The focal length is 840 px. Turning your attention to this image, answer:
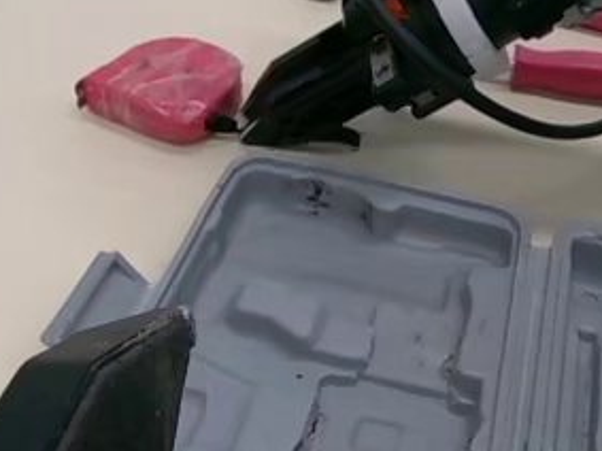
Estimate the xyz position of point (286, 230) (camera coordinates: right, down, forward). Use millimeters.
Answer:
(-5, 2, 332)

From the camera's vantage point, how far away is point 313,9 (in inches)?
18.60

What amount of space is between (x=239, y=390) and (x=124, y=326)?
0.18 metres

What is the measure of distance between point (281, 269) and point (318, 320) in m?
0.04

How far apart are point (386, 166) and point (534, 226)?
7.1cm

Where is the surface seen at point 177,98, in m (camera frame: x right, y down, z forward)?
(-0.052, -0.055, 0.375)

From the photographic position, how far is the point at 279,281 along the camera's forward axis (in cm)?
31.1

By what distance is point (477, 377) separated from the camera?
260 mm

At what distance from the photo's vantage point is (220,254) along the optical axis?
0.32m

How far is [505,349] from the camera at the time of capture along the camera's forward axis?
26.4 cm

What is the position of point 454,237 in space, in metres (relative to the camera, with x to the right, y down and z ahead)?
(0.060, 0.005, 0.321)

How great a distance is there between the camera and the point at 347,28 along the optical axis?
0.33 meters

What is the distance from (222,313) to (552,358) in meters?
0.11

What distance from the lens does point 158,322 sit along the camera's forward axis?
92 millimetres

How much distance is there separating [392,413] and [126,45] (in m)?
0.26

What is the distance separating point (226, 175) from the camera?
32.5 centimetres

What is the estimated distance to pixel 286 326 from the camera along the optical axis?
10.87 inches
